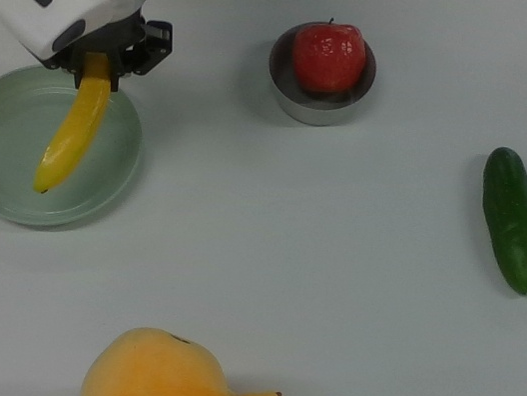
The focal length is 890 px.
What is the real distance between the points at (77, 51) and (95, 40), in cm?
5.7
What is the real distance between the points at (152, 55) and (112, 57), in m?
0.036
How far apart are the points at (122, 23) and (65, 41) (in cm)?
6.4
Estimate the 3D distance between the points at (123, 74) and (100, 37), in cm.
11.5
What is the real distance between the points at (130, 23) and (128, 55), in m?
0.105
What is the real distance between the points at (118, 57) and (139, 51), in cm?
4.3
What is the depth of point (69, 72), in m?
0.838
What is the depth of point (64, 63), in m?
0.831
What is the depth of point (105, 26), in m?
0.714
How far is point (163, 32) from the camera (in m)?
0.799
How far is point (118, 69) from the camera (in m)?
0.833
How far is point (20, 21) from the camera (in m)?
0.660
